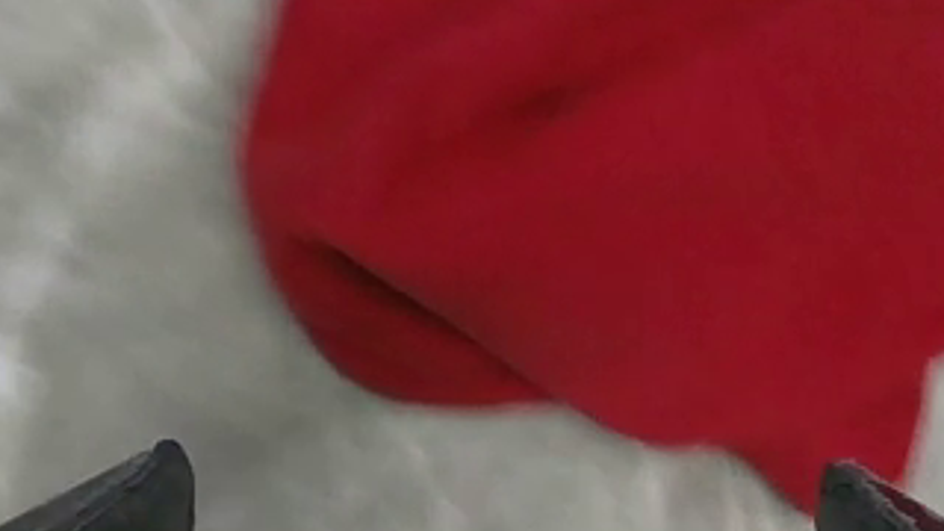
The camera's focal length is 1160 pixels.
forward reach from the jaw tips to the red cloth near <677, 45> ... 157 mm
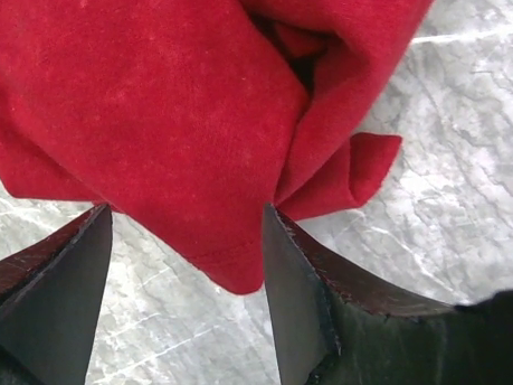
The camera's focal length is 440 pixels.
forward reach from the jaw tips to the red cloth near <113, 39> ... 45 mm
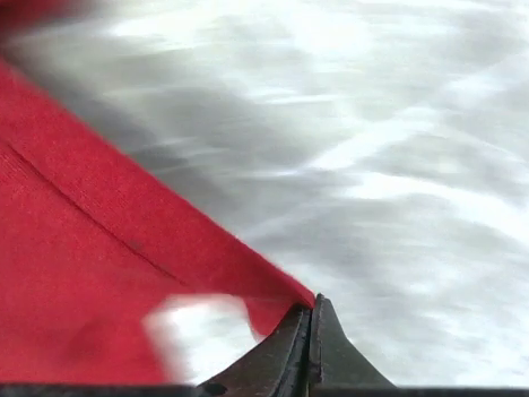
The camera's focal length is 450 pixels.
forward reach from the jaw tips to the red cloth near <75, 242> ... 46 mm
